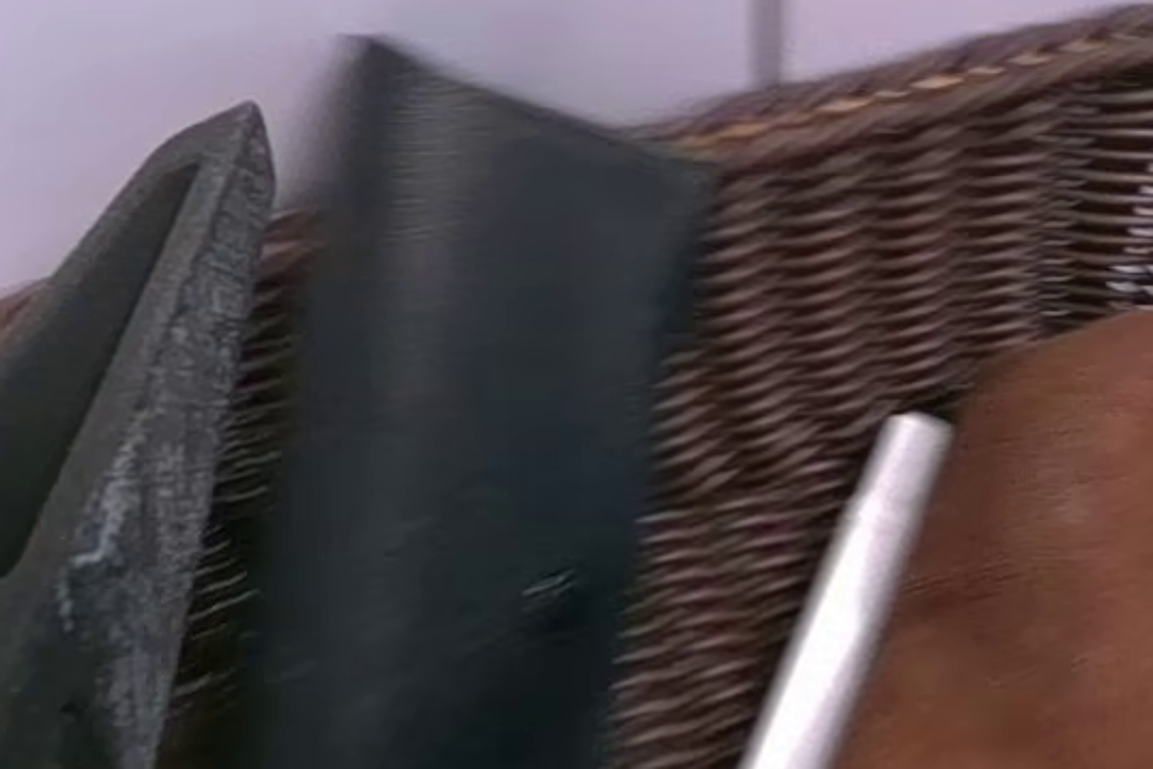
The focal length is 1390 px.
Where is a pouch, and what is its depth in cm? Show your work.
Position in the image: (456, 495)
Endpoints: (270, 481), (642, 545)
Size in the image = √((642 - 270)² + (545 - 481)²) = 377 px
Physical size ≈ 6.4 cm
Depth = focal length × physical size / size in the image = 1390 × 6.4 / 377 = 23.6 cm
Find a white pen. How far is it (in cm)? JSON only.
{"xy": [829, 690], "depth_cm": 28.4}
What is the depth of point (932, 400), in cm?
33.4
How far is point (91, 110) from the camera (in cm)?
24.6
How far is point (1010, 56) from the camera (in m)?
0.28
